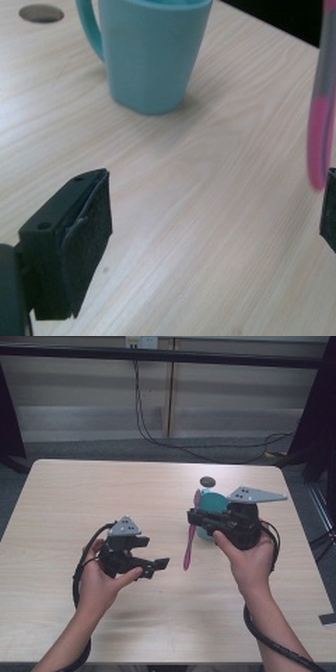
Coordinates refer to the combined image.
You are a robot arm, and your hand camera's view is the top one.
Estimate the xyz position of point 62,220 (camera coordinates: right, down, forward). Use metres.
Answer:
(-0.022, 0.011, 0.066)

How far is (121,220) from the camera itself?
210 mm

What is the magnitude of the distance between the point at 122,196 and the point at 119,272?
5.6cm

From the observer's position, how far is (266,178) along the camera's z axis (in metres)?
0.252

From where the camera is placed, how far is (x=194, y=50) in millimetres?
242

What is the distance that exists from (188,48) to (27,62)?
17.1cm

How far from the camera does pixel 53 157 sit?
0.238 meters

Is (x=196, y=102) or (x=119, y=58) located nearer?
(x=119, y=58)

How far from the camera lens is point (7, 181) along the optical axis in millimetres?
219

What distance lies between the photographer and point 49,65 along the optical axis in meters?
0.310

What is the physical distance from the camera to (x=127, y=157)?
0.812 feet

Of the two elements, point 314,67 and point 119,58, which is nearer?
point 119,58

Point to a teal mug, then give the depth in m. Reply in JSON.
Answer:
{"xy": [156, 56], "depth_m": 0.232}

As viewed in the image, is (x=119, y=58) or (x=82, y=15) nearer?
(x=119, y=58)

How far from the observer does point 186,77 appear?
266 millimetres

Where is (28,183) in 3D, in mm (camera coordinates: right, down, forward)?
(-98, 11, 220)

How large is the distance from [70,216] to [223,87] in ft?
0.941

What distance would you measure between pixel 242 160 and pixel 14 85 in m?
0.216
